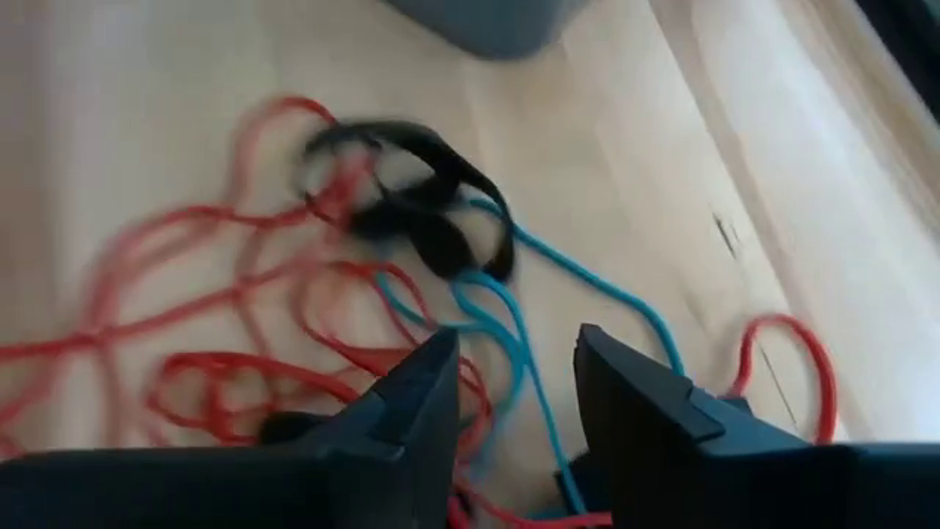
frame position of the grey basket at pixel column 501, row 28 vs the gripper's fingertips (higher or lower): Higher.
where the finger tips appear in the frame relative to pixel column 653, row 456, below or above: Above.
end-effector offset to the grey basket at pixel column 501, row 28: Left by 0.3 centimetres, up by 7.6 centimetres, forward by 9.5 centimetres.
